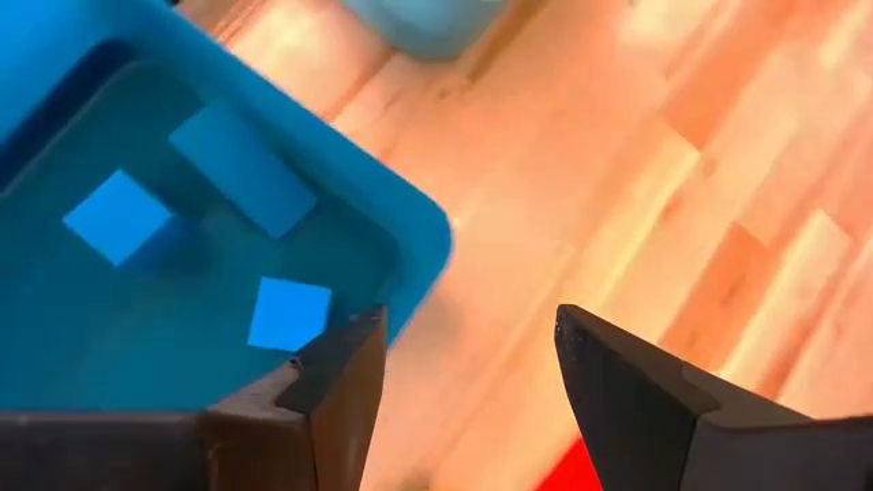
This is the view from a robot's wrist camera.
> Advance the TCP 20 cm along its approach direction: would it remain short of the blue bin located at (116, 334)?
no
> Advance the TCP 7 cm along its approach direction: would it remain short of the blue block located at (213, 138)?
yes
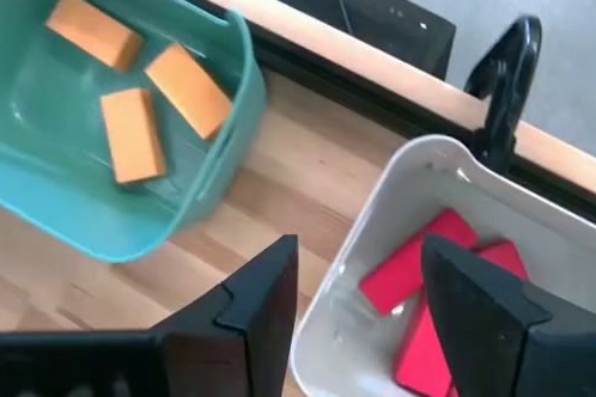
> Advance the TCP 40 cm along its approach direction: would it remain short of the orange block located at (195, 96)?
no
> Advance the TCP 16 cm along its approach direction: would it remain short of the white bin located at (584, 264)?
no
